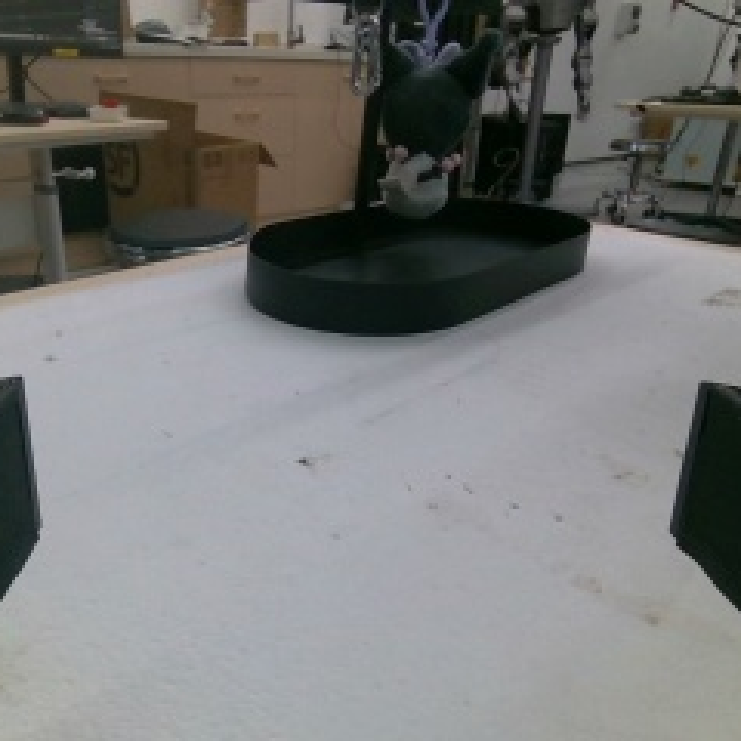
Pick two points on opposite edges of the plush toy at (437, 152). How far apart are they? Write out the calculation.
Real span ≈ 11.4 cm
Endpoints: (435, 212), (442, 49)
Span in pixels = √((442 − 435)² + (212 − 49)²) = 163 px
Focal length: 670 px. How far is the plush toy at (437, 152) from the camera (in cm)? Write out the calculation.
Distance = focal length × real span / span in pixels = 670 × 11.4 / 163 = 46.9 cm
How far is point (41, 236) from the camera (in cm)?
198.9
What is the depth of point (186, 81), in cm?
261.6
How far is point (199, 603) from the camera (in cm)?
18.6
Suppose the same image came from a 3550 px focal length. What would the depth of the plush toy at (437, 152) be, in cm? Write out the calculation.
Distance = focal length × real span / span in pixels = 3550 × 11.4 / 163 = 248.3 cm
